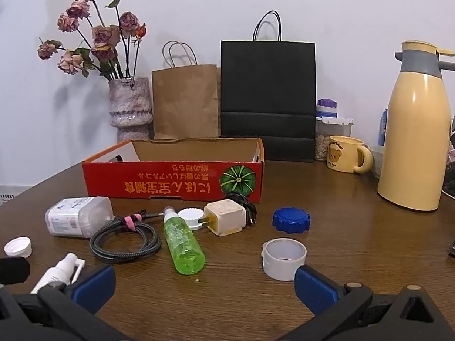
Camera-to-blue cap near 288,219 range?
358 millimetres
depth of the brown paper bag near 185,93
754 millimetres
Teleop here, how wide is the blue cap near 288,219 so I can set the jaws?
53 millimetres
